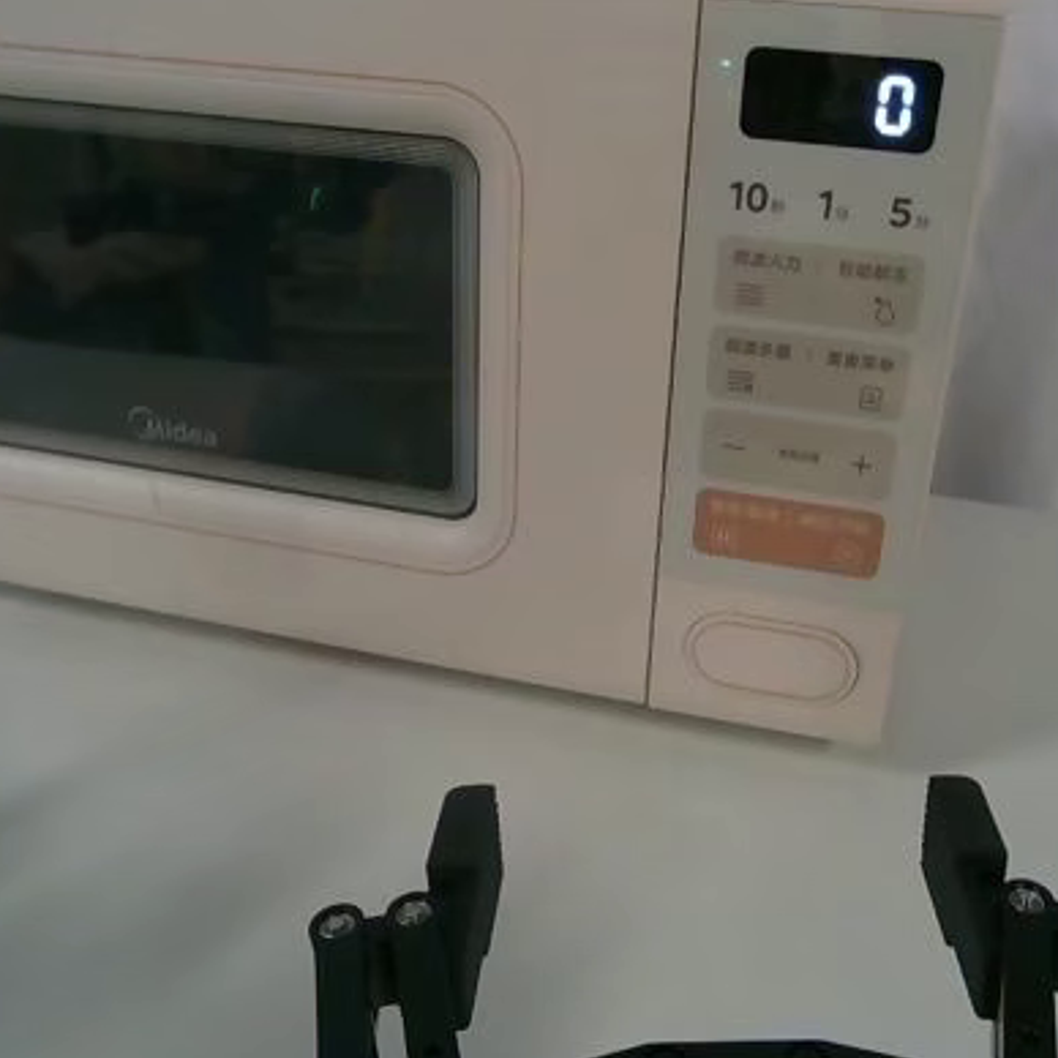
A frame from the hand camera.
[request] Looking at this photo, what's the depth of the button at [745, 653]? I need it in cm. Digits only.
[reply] 35.4
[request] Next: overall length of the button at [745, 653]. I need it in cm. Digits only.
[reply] 5.7
